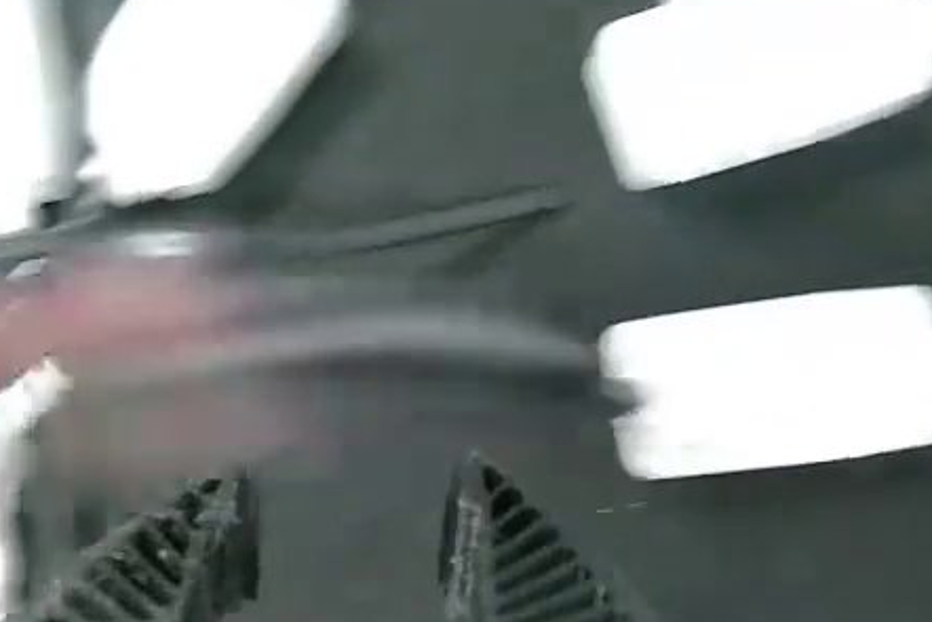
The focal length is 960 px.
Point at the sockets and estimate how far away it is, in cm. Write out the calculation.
Location: (207, 43)
Edges: (119, 9), (274, 129)
Size in pixels = √((274 − 119)² + (129 − 9)²) = 196 px
True size ≈ 3.7 cm
Depth = focal length × true size ÷ size in pixels = 960 × 3.7 ÷ 196 = 18.1 cm
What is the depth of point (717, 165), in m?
0.18
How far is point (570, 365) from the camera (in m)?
0.19
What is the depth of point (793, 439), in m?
0.17
